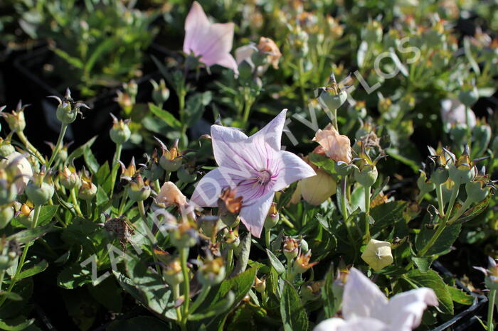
> Checking: how far is the plant stem with buds at (115, 165) from my camera right now? Tell me briefly.
Close to 466 millimeters.
> If I'm looking through this camera, how far away is the green leaf at (148, 288)? Tell me briefly.
I'd say 386 millimeters.
> Which one's further back, the green stem at (185, 285) or the pale lilac flower at (250, 170)? Tell me briefly.
Farther: the pale lilac flower
> Which one is more distant from the lens: the flower petal at (362, 297) or the point at (368, 67)? Tell me briefly.
The point at (368, 67) is the more distant one.
> camera to the point at (385, 77) distance pls
Tell me briefly.
About 665 millimeters.
> At what distance from the camera does the point at (423, 248) appear? Tell me briefly.
451 millimeters or so.
> Quick one: depth of the point at (267, 47)? Tell me briefly.
Approximately 523 millimeters.
